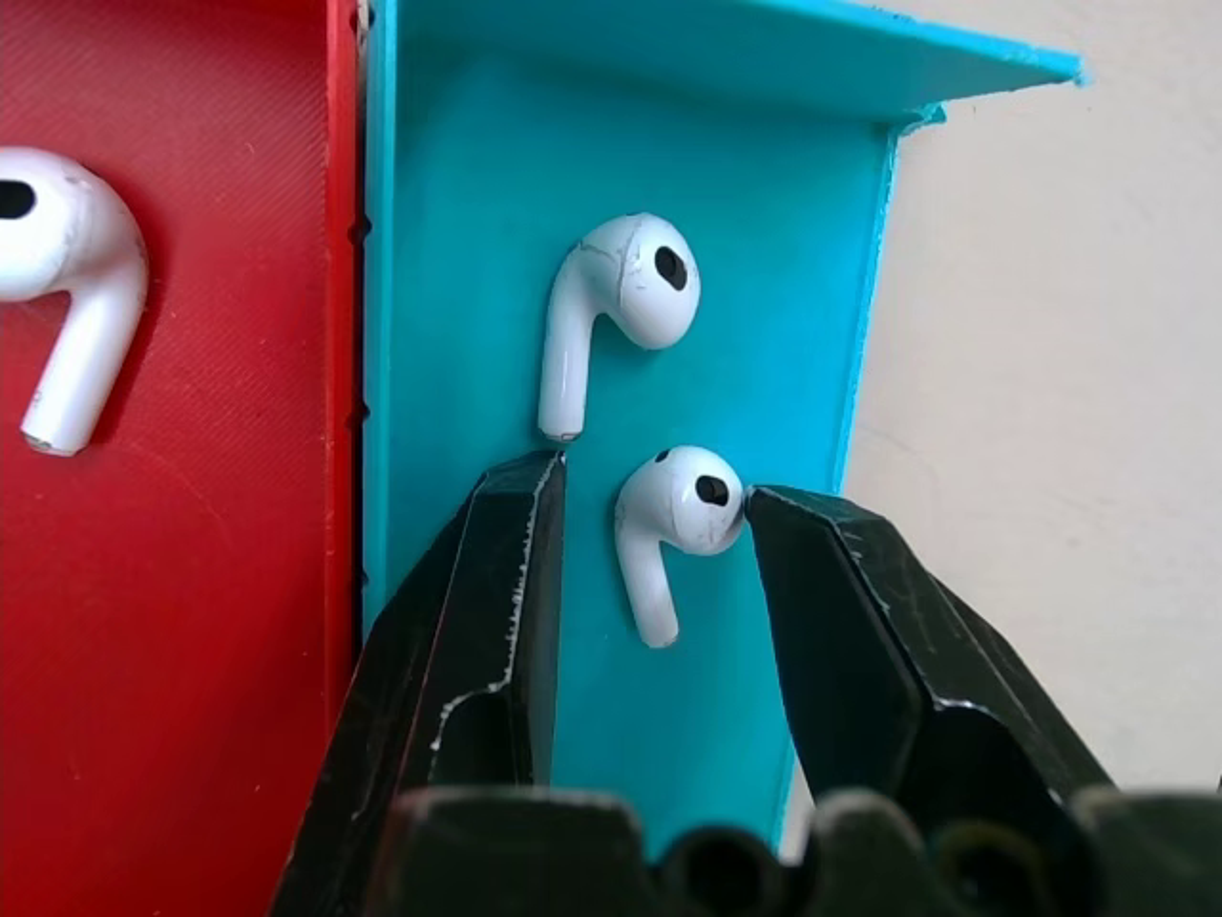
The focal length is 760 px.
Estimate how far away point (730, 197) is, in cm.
10.4
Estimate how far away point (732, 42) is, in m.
0.083
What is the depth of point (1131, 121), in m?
0.125
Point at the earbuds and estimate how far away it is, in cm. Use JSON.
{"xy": [676, 520], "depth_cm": 10.2}
